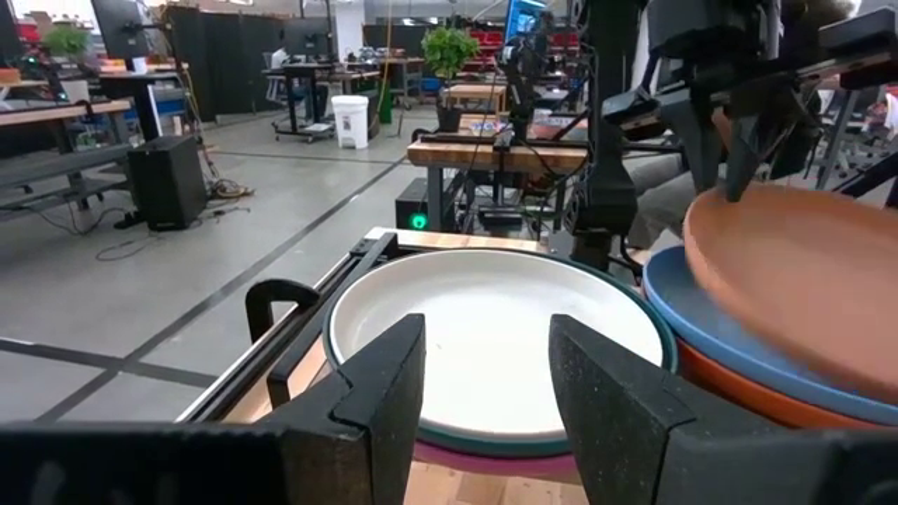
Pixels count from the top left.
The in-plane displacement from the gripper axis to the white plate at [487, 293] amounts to 1.5 cm to the right and 8.3 cm down.
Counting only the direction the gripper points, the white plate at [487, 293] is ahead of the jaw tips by 20.4 cm.
